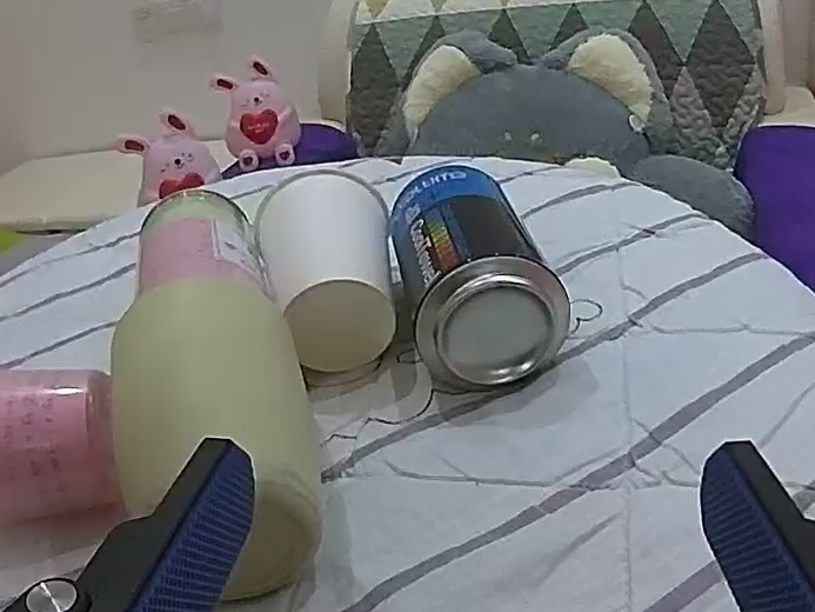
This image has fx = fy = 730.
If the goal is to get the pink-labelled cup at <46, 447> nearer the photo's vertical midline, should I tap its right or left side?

left

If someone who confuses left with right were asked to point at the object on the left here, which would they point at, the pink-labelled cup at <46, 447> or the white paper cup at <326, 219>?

the white paper cup

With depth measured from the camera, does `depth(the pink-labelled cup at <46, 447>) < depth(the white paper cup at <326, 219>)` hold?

yes

